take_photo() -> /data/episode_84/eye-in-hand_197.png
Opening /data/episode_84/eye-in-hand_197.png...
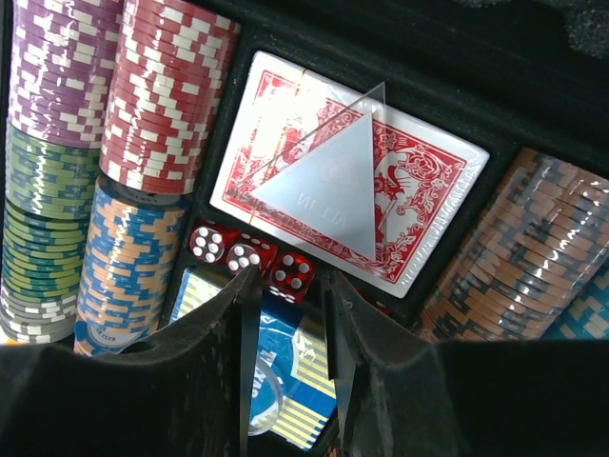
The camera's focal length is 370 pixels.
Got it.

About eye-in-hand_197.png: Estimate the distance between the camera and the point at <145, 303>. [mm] 171
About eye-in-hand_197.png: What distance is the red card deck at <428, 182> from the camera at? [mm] 134
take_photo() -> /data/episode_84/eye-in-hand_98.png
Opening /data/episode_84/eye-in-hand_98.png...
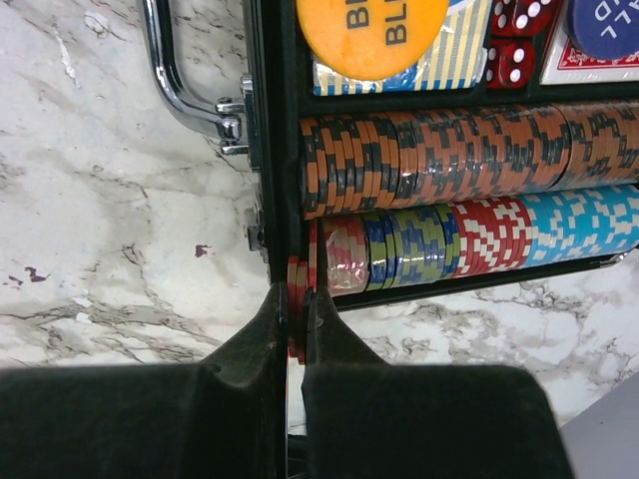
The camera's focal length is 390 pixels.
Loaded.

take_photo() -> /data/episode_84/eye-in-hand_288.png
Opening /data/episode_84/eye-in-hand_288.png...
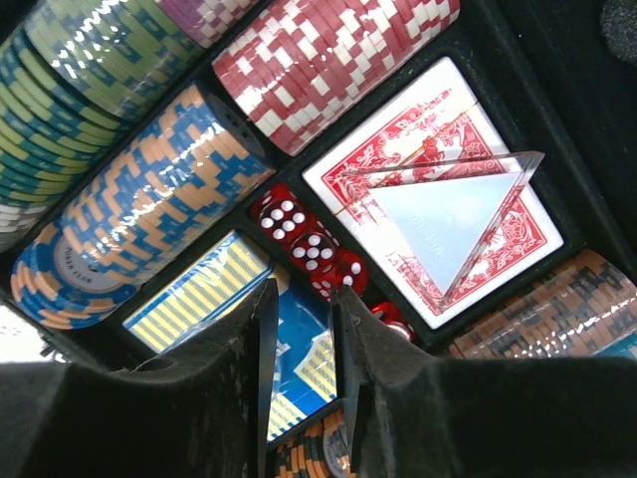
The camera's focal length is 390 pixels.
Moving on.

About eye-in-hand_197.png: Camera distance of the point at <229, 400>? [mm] 96
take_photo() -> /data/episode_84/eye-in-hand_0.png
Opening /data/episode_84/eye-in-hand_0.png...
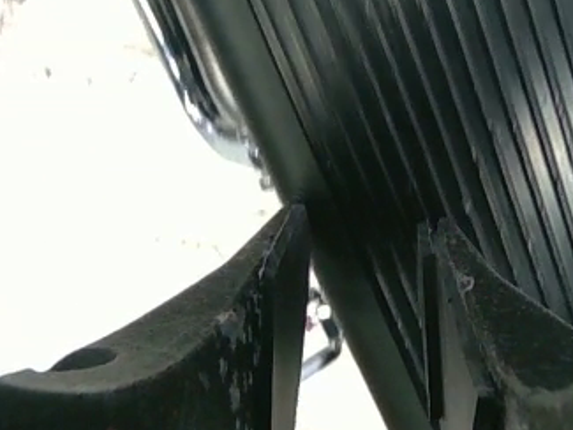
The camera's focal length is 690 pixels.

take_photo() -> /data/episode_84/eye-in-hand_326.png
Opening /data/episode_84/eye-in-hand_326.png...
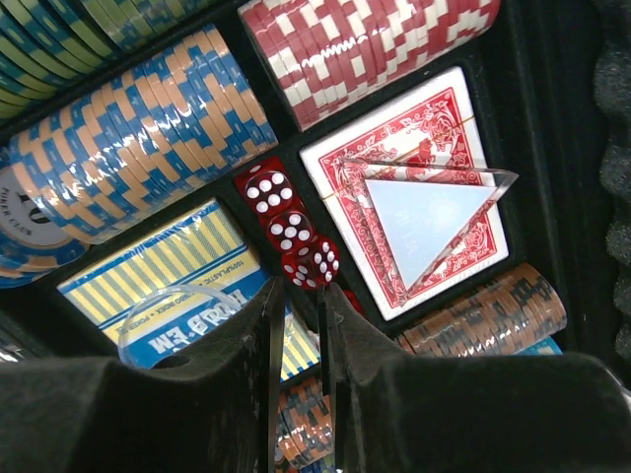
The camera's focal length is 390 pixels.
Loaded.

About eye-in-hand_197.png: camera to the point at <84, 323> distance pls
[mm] 187
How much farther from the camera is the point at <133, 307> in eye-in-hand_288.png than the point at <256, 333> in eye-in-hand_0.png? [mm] 59
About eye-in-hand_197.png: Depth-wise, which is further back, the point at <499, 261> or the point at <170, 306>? point at <170, 306>
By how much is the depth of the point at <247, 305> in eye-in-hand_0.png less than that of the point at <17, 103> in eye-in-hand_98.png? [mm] 46
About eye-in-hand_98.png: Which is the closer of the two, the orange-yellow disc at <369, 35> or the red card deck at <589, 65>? orange-yellow disc
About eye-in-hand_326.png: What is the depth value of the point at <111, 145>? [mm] 102
